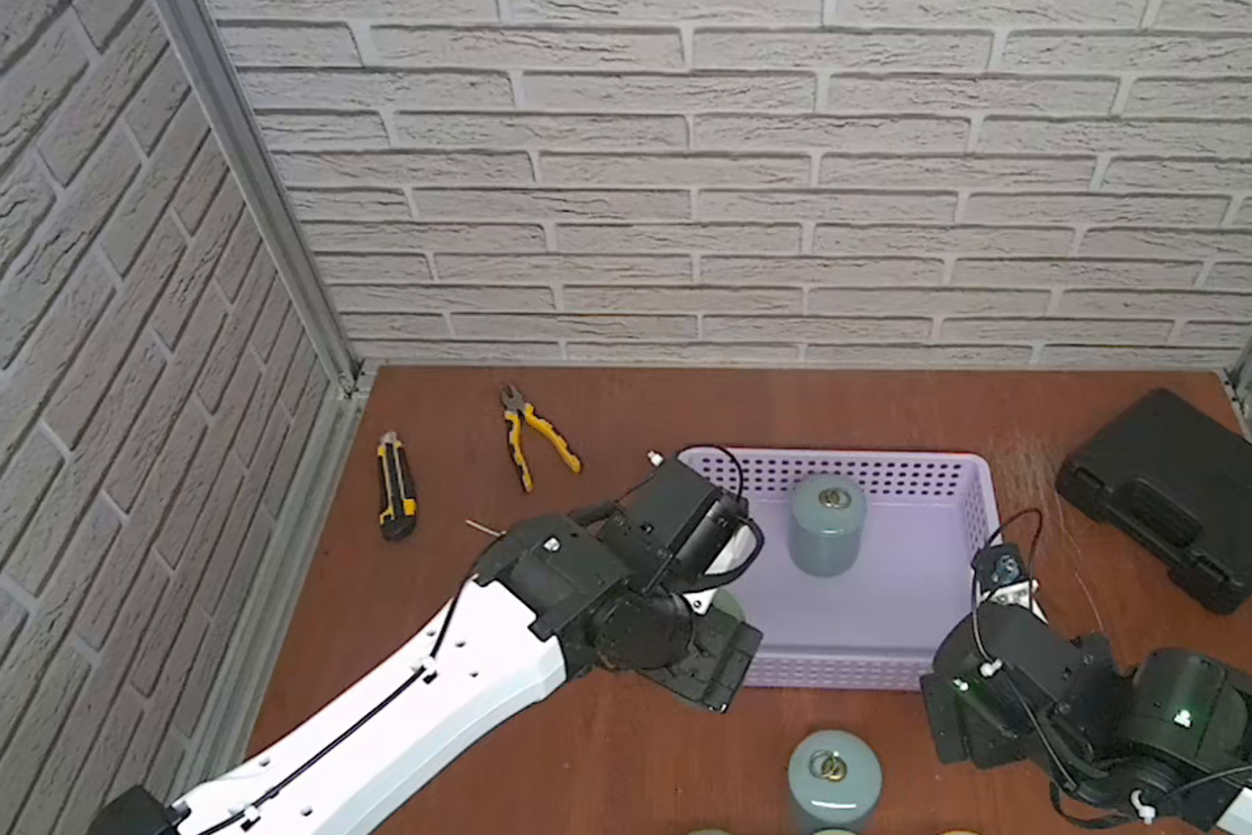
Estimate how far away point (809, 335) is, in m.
1.229
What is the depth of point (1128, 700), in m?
0.523
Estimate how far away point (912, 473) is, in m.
1.055
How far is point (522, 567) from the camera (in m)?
0.515
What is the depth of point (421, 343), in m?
1.242
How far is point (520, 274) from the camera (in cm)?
115.7
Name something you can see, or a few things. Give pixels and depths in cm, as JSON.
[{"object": "yellow black utility knife", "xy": [397, 488], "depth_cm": 108.9}, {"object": "black plastic tool case", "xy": [1209, 512], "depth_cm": 102.3}]
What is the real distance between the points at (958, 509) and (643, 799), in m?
0.467
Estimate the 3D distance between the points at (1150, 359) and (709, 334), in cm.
58.8
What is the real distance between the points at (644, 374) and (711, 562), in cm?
65.4
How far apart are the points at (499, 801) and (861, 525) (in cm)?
45.1
